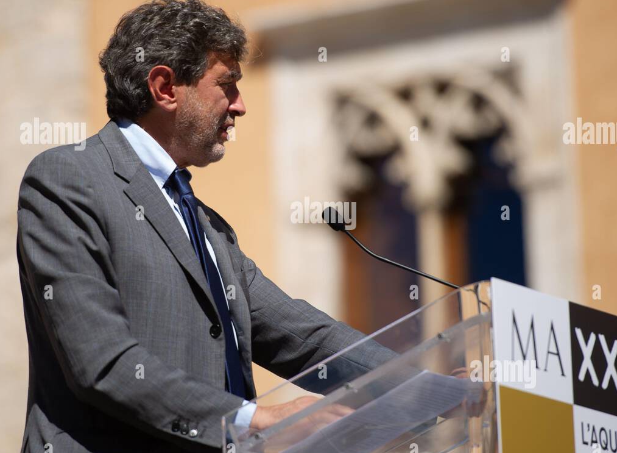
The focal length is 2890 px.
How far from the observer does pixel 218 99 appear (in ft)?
17.4

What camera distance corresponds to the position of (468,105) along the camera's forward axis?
1521cm

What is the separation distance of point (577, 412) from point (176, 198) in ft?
2.82

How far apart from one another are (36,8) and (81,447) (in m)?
13.1

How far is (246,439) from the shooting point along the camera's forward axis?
14.5 feet

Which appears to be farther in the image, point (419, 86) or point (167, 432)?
point (419, 86)

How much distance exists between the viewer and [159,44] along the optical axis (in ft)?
17.0

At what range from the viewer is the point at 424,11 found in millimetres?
15449

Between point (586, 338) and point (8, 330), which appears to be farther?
point (8, 330)

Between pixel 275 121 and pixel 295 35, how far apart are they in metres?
0.50

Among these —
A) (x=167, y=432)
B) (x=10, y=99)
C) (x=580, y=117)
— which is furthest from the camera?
(x=10, y=99)

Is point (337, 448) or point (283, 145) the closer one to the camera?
point (337, 448)

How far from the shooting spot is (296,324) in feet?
18.2

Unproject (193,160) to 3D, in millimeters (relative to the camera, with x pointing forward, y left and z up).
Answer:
(5318, 211, 122)

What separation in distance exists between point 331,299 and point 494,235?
0.94 metres

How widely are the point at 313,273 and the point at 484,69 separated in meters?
1.42

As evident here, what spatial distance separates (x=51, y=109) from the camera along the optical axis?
16949mm

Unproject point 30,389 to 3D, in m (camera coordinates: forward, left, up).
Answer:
(4.78, 0.46, -0.27)

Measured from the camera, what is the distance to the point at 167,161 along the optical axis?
204 inches

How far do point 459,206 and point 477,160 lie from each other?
0.30 meters

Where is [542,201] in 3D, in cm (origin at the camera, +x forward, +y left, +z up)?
(1452, -118, 13)

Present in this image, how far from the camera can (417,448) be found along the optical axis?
4.87 meters

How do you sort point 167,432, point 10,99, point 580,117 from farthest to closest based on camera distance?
point 10,99 → point 580,117 → point 167,432
